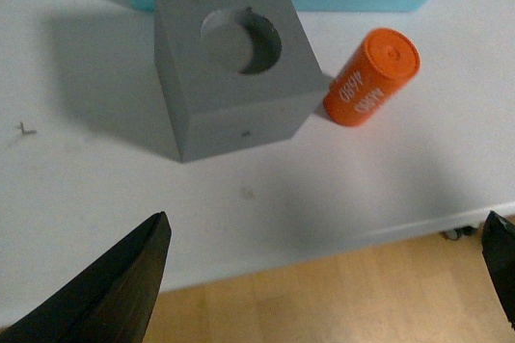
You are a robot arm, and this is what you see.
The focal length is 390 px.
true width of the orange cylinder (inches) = 1.6
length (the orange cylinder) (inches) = 3.4
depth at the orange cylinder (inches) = 10.3
